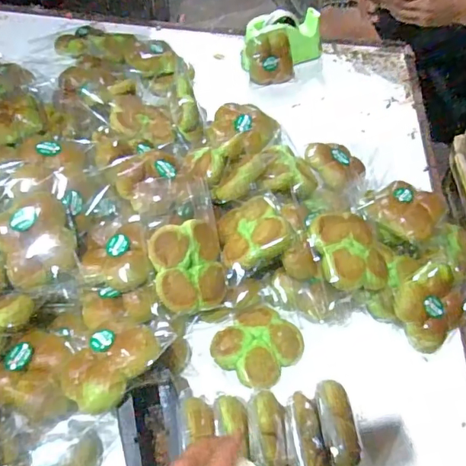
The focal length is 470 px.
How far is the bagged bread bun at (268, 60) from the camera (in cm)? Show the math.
Endpoints: (263, 33), (274, 84)
True span ≈ 12.2 cm
Span in the image = √((274 - 263)² + (84 - 33)²) = 52 px
Distance from the camera = focal length × true span / span in the image = 470 × 12.2 / 52 = 110.3 cm
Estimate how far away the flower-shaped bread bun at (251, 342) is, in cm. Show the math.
Endpoints: (221, 368), (278, 312)
True span ≈ 11.4 cm
Span in the image = √((278 - 221)² + (368 - 312)²) = 80 px
Distance from the camera = focal length × true span / span in the image = 470 × 11.4 / 80 = 67.0 cm
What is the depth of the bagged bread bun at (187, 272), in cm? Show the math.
Endpoints: (173, 224), (192, 313)
True span ≈ 13.1 cm
Span in the image = √((192 - 173)² + (313 - 224)²) = 91 px
Distance from the camera = focal length × true span / span in the image = 470 × 13.1 / 91 = 67.7 cm
